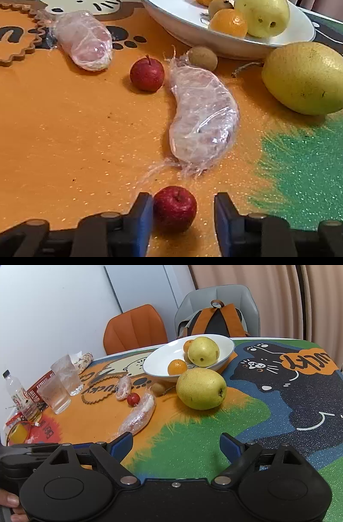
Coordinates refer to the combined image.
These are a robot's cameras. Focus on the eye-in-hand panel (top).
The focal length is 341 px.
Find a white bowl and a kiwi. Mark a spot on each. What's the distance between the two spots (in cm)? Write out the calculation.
White bowl: pixel (170, 16), depth ≈ 28.8 cm
Kiwi: pixel (205, 57), depth ≈ 28.5 cm
Gap in the image plane ≈ 4.8 cm
Depth gap = 28.8 - 28.5 = 0.3 cm
Total distance = √(gap in the image plane² + depth gap²) = √(4.8² + 0.3²) = 4.8 cm
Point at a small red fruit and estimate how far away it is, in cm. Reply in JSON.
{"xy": [175, 208], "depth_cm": 16.9}
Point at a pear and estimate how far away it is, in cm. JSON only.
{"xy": [263, 9], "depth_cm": 33.0}
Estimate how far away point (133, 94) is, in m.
0.260
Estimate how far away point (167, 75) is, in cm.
28.9
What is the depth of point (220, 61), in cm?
32.7
